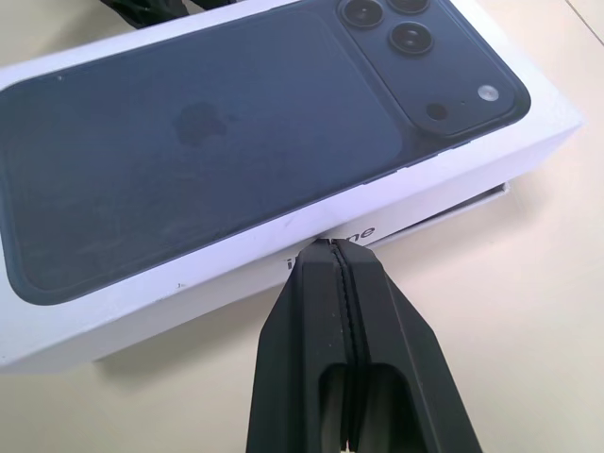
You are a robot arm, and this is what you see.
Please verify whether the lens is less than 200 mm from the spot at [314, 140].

yep

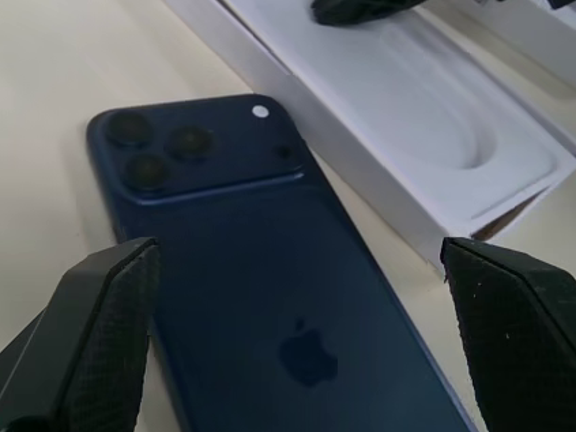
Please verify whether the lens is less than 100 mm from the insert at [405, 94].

nope

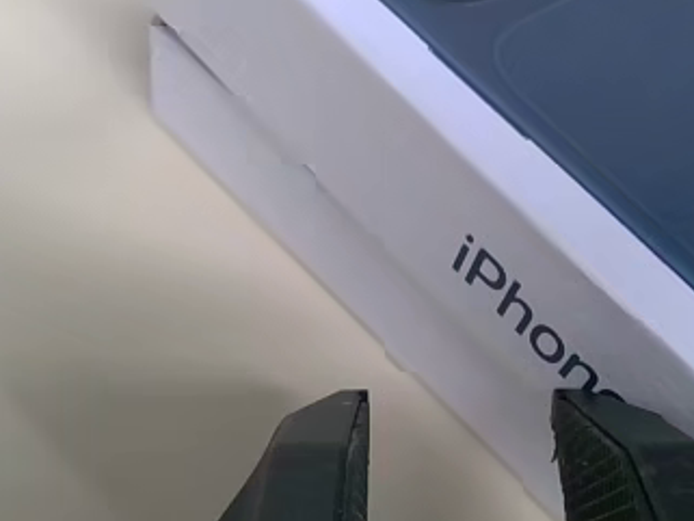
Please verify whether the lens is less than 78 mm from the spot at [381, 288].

nope

